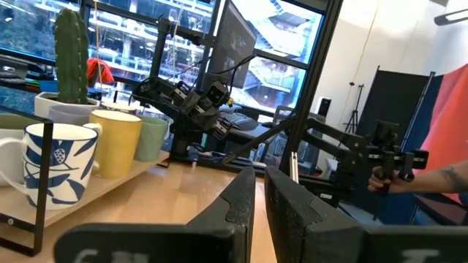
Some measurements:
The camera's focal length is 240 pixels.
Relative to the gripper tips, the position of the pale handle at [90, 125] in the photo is higher.
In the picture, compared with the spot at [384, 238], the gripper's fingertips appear higher.
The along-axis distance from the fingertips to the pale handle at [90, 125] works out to 0.282m.
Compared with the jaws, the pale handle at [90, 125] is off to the left.
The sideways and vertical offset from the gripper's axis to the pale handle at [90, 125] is 0.258m to the left and 0.067m down.
